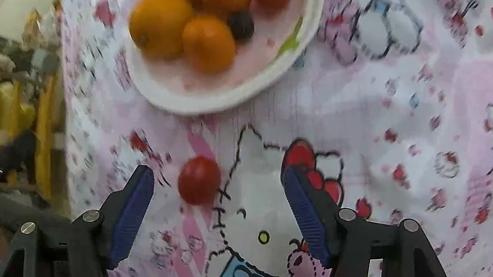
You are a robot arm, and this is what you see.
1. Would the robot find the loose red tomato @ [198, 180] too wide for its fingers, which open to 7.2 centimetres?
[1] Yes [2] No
2
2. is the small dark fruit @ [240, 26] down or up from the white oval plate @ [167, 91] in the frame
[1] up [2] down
1
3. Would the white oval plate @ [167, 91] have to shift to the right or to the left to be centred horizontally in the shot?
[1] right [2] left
1
